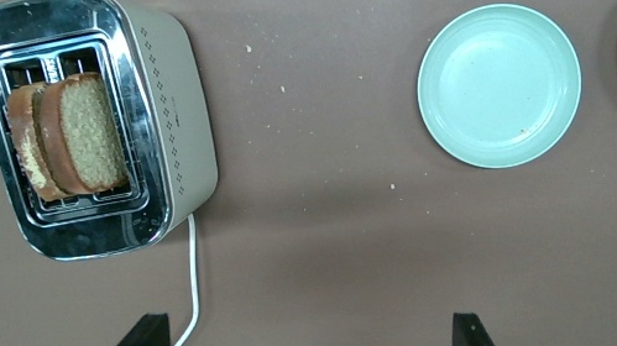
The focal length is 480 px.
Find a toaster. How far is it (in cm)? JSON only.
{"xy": [48, 35], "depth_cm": 42.5}
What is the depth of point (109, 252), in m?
0.46
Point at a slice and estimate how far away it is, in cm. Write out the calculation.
Location: (82, 143)
Opposite edges: (65, 79), (93, 192)
Span in pixels = √((93 − 65)² + (192 − 79)²) = 116 px
True span ≈ 10.1 cm
Depth = focal length × true span ÷ span in pixels = 480 × 10.1 ÷ 116 = 41.8 cm
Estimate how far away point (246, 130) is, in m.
0.62
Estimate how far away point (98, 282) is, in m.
0.65
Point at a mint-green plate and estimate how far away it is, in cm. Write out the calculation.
Location: (500, 75)
Opposite edges: (440, 145), (558, 27)
Span in pixels = √((558 − 440)² + (145 − 27)²) = 167 px
True span ≈ 20.0 cm
Depth = focal length × true span ÷ span in pixels = 480 × 20.0 ÷ 167 = 57.5 cm
